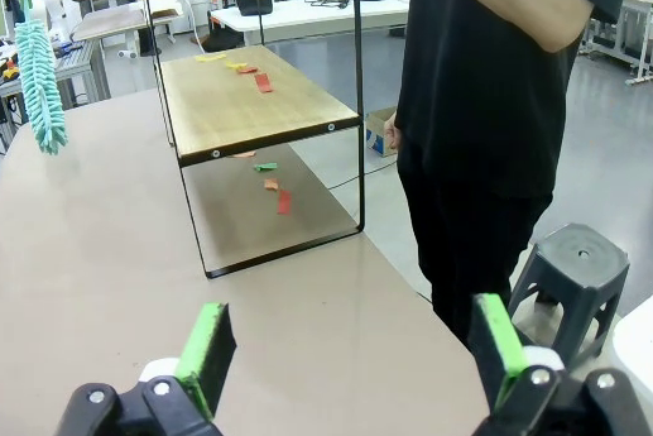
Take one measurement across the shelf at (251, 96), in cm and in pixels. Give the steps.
True span ~ 20.1 cm
Opposite edges: (169, 115), (315, 82)
Apparent span = sqrt((315 - 169)**2 + (115 - 82)**2) = 150 px
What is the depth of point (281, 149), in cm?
80.3
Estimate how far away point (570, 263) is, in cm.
107.2
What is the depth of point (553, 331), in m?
1.31
